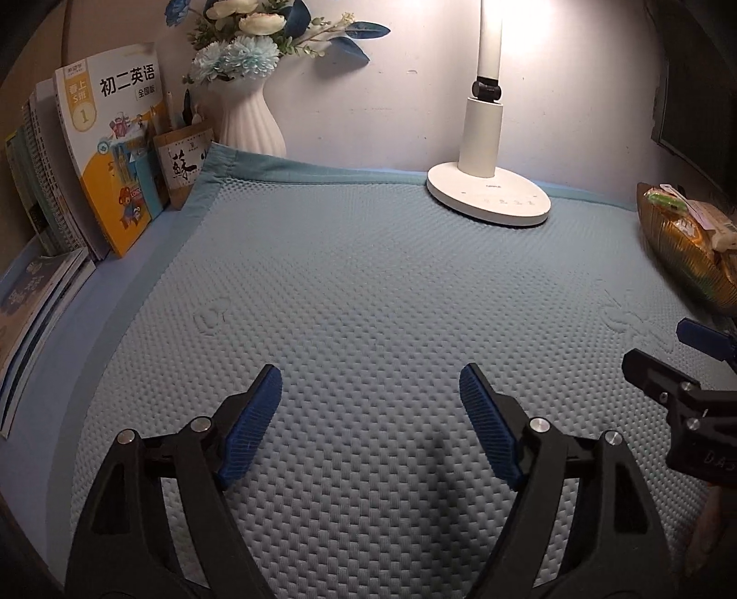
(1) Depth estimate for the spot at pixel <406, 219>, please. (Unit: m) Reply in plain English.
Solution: The depth is 0.265m.
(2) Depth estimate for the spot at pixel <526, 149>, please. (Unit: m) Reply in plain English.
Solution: The depth is 0.355m.
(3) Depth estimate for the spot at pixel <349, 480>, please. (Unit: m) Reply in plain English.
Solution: The depth is 0.109m.
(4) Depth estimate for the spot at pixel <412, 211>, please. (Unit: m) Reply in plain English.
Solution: The depth is 0.278m.
